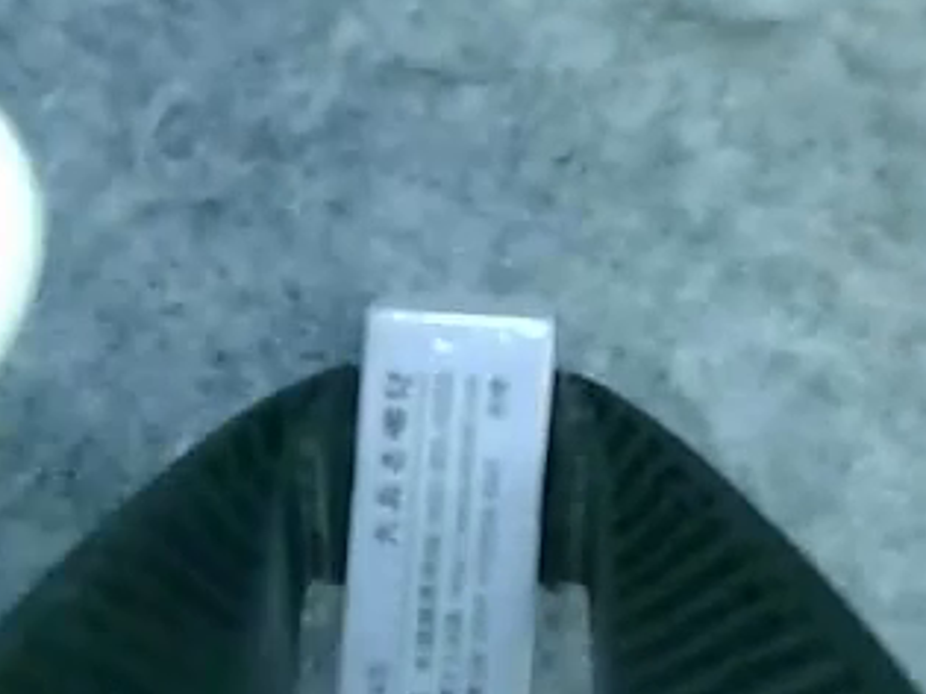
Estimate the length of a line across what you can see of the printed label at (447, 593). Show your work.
True size ≈ 1.6 cm
Edges: (348, 586), (533, 600)
Size in pixels = √((533 − 348)² + (600 − 586)²) = 186 px
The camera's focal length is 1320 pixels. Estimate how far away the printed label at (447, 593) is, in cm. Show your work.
Depth = focal length × true size ÷ size in pixels = 1320 × 1.6 ÷ 186 = 11.4 cm
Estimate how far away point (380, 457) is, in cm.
11.8
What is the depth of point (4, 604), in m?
0.140
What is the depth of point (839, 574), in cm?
13.6
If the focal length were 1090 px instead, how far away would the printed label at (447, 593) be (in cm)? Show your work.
Depth = focal length × true size ÷ size in pixels = 1090 × 1.6 ÷ 186 = 9.4 cm
